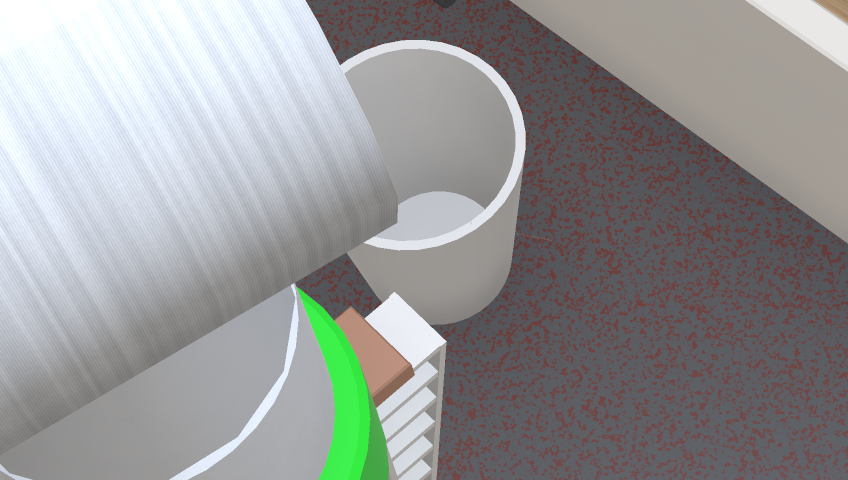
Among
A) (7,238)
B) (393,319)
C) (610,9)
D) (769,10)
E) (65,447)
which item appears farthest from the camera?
(610,9)

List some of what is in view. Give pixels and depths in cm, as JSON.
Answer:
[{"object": "cup", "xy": [441, 175], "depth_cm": 96.6}]

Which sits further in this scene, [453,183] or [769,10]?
[453,183]

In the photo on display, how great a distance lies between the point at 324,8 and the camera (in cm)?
100.9

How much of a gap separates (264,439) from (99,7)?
0.122 meters

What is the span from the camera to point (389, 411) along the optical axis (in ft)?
2.104

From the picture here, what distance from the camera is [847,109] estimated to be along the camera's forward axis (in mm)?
859

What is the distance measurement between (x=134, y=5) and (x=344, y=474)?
15.7cm

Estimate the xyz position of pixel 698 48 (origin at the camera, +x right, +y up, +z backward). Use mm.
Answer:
(84, 58, -904)

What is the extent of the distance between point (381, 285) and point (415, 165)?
50 millimetres

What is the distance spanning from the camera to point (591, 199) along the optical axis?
3.192 feet

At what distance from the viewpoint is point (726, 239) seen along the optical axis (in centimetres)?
96.3

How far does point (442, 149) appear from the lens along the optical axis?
0.951m

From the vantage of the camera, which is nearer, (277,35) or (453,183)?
(277,35)

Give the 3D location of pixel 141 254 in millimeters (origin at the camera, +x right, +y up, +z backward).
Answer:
(-44, -2, -464)

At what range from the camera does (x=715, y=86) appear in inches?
36.19

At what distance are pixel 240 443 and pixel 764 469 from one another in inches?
16.26

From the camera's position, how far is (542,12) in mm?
977
